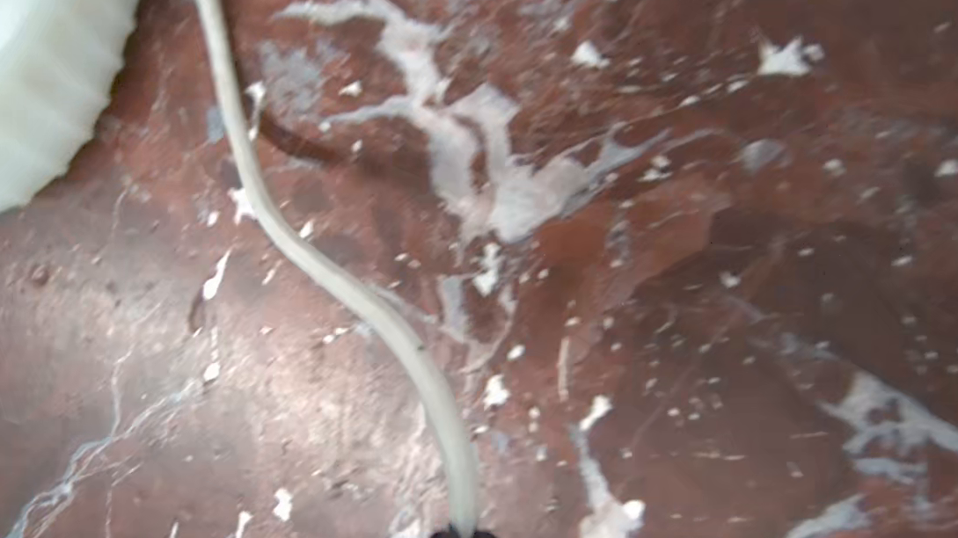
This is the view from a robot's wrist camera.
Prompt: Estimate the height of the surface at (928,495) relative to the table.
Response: 0.0 centimeters

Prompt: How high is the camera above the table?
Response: 15.7 centimeters

